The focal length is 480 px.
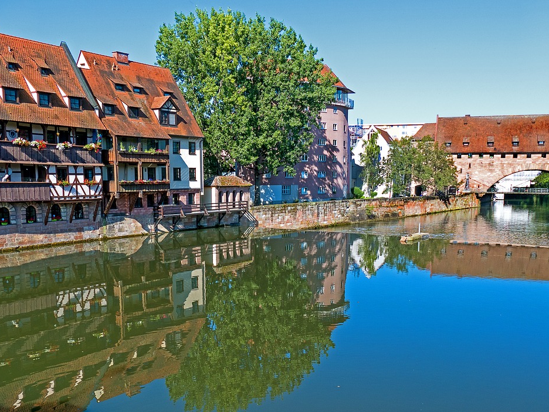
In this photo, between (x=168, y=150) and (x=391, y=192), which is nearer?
(x=168, y=150)

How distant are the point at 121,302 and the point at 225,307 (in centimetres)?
408

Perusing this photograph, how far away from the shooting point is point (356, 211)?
44352 millimetres

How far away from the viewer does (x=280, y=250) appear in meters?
30.0

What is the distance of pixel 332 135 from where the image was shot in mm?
51353

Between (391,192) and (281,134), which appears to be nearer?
(281,134)

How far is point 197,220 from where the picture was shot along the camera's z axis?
35188mm

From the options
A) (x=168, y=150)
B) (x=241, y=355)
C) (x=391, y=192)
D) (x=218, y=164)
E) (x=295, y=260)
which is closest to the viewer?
(x=241, y=355)

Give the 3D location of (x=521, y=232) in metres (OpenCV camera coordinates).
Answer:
(19.81, 2.14, 37.43)

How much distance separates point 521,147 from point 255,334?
5872cm

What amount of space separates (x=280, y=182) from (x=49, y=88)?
23.9 m

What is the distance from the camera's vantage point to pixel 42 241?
27.4 meters

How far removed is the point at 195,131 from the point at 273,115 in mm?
5954

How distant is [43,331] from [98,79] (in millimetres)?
20873

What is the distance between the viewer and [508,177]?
78070mm

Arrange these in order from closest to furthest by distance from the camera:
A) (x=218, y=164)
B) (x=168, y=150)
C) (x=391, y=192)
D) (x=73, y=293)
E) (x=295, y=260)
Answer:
1. (x=73, y=293)
2. (x=295, y=260)
3. (x=168, y=150)
4. (x=218, y=164)
5. (x=391, y=192)

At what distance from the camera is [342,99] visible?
2033 inches

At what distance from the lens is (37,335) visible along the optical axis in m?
15.0

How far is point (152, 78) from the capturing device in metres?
35.1

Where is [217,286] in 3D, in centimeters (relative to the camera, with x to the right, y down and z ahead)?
(-249, 356, 2116)

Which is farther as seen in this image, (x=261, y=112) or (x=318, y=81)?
(x=318, y=81)

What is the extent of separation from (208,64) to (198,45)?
2.53m

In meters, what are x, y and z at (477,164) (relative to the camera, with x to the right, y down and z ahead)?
(27.82, -5.76, 64.38)
